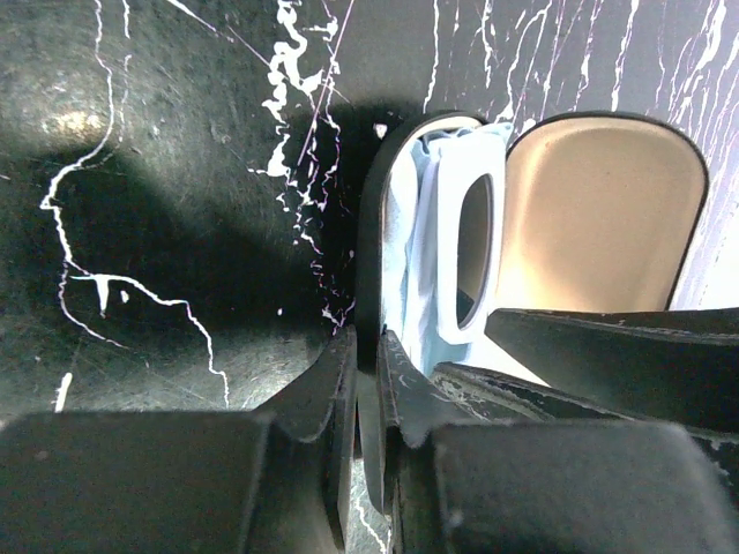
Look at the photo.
If you stretched a string from point (20, 510) straight to point (288, 461), how long would it be in millimetres? -> 21 millimeters
When you look at this picture and think about how far things are from the camera, which would you say is nearer, point (20, 510) or point (717, 353)? -> Point (20, 510).
Camera distance of point (700, 290) in millimetres? -> Depth: 522 millimeters.
From the camera, how far is point (207, 341) in millimetres? -> Close to 124 millimeters.
Assess if point (288, 461) is at a larger distance from the camera than point (433, 59). (yes/no) -> no
Point (419, 272) — depth in millimetres? -> I'd estimate 130 millimeters.
So how far is point (717, 353) from point (207, 341) in millimetres? -> Around 134 millimeters, point to point.
